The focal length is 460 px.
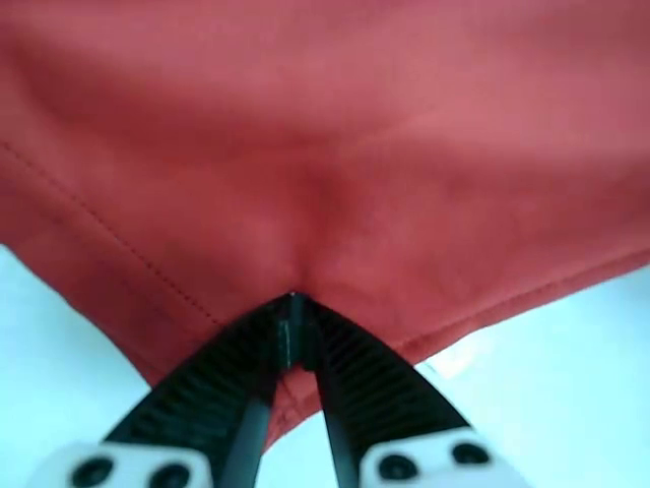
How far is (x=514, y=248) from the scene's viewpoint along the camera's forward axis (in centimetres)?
13.7

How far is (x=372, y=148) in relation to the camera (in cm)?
12.5

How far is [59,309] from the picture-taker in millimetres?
116

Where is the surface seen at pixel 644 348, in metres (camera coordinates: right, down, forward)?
(0.092, 0.030, 0.132)

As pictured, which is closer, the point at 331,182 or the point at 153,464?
the point at 153,464

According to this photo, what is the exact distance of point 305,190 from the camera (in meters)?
0.13

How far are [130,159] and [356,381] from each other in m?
0.08

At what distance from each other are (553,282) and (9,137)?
151 mm

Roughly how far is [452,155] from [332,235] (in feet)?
0.13

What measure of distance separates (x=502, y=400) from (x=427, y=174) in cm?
7.2

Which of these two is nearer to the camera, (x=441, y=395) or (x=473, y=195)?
(x=441, y=395)

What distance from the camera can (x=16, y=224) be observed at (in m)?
0.11

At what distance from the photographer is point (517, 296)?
13.8 centimetres

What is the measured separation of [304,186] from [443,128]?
4.1cm

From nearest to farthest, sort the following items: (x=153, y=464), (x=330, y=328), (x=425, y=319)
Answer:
(x=153, y=464) < (x=330, y=328) < (x=425, y=319)

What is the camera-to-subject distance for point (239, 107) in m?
0.12

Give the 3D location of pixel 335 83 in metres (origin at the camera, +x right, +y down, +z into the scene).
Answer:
(0.003, -0.042, 0.119)

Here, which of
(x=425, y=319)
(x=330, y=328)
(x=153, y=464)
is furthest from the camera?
(x=425, y=319)

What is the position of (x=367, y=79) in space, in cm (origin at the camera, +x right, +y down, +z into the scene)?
(1.1, -4.3, 12.0)

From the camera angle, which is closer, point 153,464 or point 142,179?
point 153,464

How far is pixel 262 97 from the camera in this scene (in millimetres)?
116

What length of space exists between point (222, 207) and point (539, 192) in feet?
0.30

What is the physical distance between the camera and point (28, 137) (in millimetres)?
110
